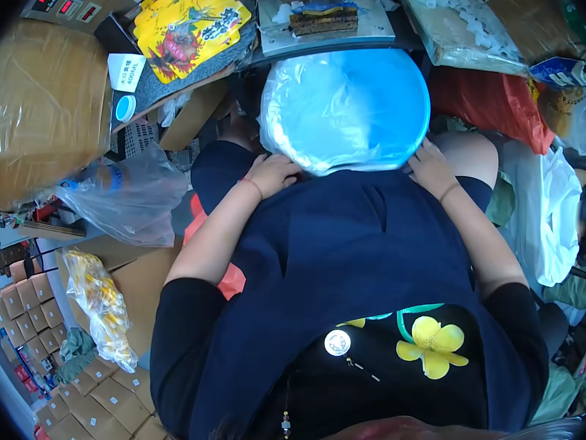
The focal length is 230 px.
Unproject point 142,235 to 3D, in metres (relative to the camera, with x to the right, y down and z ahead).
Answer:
(-0.524, 0.052, 0.665)

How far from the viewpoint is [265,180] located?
0.450m

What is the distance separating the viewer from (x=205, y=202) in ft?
1.700

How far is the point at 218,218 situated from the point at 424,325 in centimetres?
35.5

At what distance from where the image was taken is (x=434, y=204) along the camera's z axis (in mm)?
364

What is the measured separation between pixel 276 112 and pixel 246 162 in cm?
13.4

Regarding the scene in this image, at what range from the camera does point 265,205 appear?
44.7 cm

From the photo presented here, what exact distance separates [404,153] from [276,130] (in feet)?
0.935

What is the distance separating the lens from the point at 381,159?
17.78 inches

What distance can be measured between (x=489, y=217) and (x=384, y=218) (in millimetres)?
760

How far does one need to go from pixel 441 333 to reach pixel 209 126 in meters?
1.104

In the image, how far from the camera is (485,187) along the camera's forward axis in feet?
1.301

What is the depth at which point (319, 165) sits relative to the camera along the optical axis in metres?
0.487

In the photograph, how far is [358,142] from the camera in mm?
710

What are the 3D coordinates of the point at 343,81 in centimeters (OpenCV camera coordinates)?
(15.6, -43.6, 60.8)

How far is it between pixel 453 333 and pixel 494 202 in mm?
818

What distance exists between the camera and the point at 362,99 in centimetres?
59.1

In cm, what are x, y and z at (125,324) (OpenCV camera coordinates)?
(-69.9, 43.1, 67.7)
